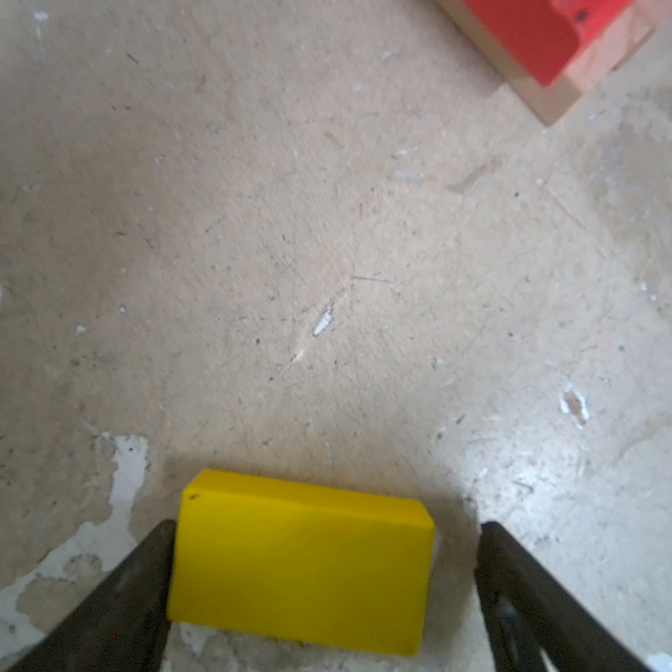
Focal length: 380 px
Please report the distance between the fingertips and the yellow brick at [301, 564]. In centimeters, please. Number only.

1.3

